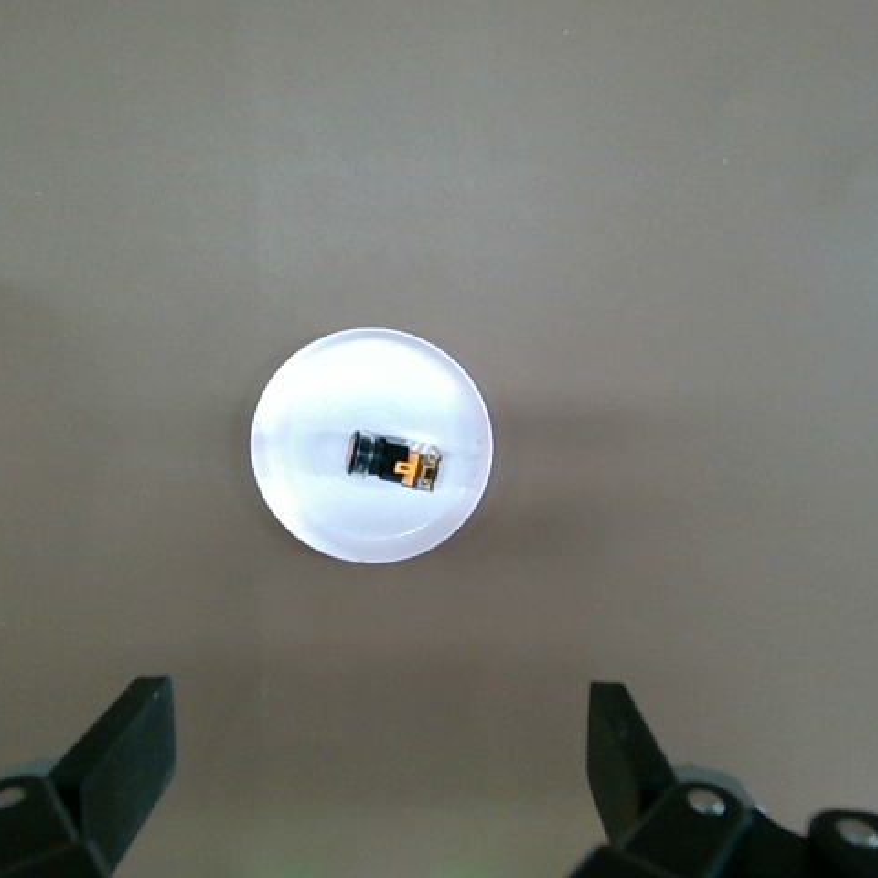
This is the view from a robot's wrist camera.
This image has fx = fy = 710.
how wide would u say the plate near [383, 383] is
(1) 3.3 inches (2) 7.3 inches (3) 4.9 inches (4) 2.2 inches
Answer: (2) 7.3 inches
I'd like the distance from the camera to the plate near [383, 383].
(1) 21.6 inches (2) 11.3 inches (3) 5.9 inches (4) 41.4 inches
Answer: (1) 21.6 inches
